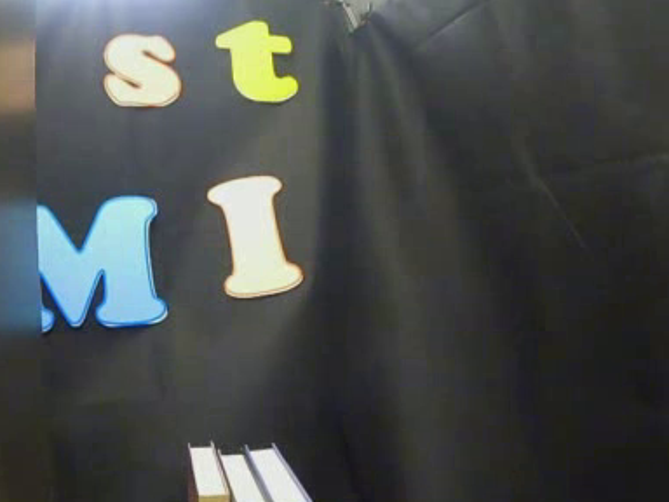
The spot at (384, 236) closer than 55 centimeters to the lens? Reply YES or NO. NO.
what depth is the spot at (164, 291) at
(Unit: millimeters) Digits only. 1053
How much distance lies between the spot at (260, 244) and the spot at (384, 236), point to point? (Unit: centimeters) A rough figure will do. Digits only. 25
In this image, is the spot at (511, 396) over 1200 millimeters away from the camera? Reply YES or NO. NO.
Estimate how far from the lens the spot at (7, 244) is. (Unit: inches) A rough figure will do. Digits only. 17
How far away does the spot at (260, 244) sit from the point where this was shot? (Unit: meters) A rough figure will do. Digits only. 1.14
